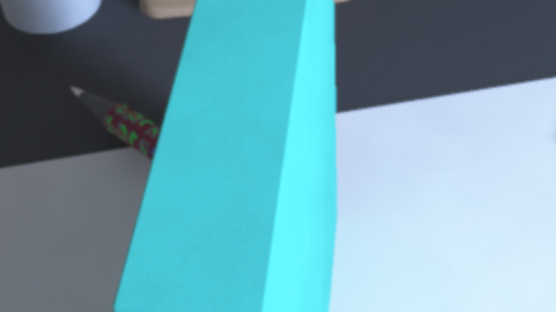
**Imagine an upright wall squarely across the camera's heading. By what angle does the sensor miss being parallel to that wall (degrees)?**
45

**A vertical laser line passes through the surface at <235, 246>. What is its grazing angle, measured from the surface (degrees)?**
90

